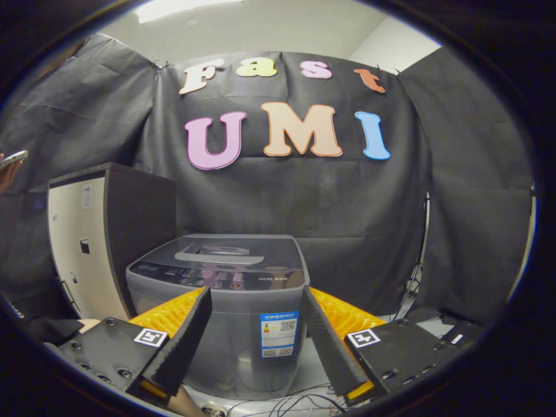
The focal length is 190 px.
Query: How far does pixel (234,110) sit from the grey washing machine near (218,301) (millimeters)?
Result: It comes to 848 mm.
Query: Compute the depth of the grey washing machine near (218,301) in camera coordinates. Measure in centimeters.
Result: I'd estimate 25.4 cm.
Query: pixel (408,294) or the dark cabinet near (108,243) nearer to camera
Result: It's the dark cabinet near (108,243).
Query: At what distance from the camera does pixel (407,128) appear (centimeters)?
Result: Depth: 79.1 cm.
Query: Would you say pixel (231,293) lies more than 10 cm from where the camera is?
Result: yes
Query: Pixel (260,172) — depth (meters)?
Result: The camera is 0.756 m from pixel (260,172).
